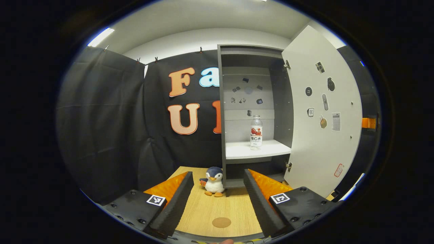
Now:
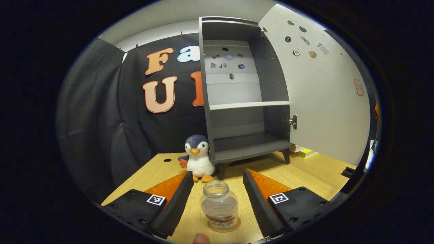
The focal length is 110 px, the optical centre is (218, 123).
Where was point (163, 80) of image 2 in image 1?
[187, 106]
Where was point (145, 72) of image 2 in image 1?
[169, 94]
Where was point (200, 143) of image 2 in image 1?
[217, 174]
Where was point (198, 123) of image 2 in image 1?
[217, 147]
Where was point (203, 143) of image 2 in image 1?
[219, 174]
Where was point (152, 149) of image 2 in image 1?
[175, 162]
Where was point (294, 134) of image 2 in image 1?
[287, 175]
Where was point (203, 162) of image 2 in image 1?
[217, 185]
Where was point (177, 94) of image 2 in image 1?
[200, 120]
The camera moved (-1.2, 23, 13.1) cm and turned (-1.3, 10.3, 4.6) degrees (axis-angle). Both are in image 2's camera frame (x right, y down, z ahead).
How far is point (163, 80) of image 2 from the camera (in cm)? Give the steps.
Match in image 1: (187, 106)
Lens distortion: too large to triangulate
Estimated depth ≈ 77.7 cm
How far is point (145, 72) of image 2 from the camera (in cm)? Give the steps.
Match in image 1: (169, 94)
Lens distortion: too large to triangulate
Estimated depth ≈ 75.0 cm
